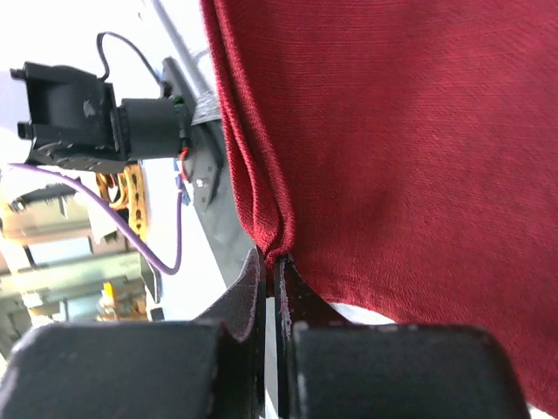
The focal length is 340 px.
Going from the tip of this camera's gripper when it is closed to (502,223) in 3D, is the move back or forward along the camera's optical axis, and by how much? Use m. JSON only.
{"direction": "back", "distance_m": 0.028}

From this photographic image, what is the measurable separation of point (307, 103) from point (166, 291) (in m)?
0.588

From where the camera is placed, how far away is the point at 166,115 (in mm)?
334

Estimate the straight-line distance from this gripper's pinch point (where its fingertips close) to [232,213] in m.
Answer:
0.155

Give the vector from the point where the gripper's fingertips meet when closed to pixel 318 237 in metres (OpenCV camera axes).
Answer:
(0.021, -0.008, 0.006)

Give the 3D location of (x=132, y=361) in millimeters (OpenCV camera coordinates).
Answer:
(-14, 14, 32)

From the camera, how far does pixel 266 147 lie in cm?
13.5

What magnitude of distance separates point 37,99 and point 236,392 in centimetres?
30.7

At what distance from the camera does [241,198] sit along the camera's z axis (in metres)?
0.142

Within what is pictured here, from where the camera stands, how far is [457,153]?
130 millimetres

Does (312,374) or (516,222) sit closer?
(312,374)

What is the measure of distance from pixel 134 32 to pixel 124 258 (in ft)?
19.579

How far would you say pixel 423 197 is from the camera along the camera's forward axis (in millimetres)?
140

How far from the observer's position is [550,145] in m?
0.110

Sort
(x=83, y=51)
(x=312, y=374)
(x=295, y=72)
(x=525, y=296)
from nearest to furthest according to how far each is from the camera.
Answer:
(x=312, y=374), (x=525, y=296), (x=295, y=72), (x=83, y=51)

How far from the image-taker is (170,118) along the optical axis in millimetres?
336

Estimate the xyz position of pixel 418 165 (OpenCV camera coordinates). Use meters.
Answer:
(0.058, -0.019, 0.140)

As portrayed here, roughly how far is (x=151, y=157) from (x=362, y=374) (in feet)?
1.134

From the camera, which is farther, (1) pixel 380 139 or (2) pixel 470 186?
(1) pixel 380 139

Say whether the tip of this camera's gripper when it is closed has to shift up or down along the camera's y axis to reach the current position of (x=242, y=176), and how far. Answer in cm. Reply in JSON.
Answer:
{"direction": "up", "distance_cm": 3.4}

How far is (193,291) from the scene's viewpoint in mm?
472

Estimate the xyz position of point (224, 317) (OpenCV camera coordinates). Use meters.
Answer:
(-0.012, 0.025, 0.079)

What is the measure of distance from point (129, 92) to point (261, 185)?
603mm

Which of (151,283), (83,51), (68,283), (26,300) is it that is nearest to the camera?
(83,51)

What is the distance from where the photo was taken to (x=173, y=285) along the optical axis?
58.4 centimetres

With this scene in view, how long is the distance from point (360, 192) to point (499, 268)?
0.060m
